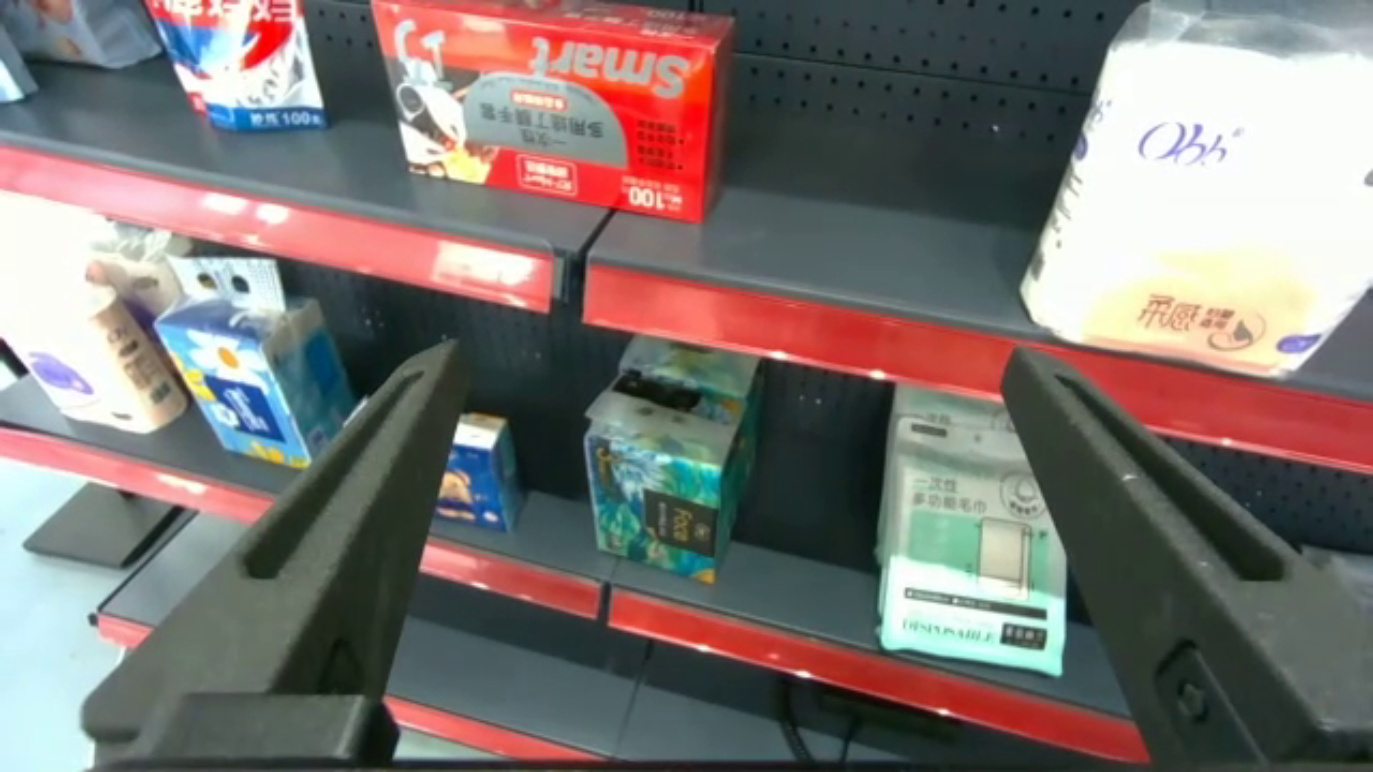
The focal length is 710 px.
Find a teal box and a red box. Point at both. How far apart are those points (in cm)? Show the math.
Teal box: pixel (254, 357), depth ≈ 66.6 cm
Red box: pixel (560, 93), depth ≈ 45.8 cm
Difference in the image plane ≈ 36.5 cm
Depth difference = 66.6 - 45.8 = 20.8 cm
Total distance = sqrt(difference in the image plane^2 + depth difference^2) = sqrt(36.5^2 + 20.8^2) = 42.0 cm
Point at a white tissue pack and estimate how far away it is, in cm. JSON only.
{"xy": [1204, 264], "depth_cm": 36.9}
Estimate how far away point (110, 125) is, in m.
0.554
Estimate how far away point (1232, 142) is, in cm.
33.4
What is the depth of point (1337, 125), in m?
0.321
